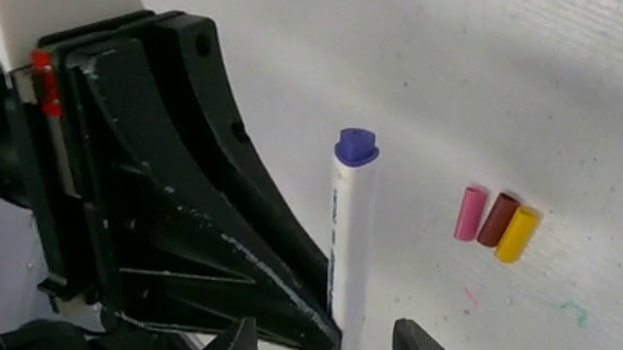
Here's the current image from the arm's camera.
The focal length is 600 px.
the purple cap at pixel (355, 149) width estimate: 1.1 centimetres
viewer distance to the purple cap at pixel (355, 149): 16.5 centimetres
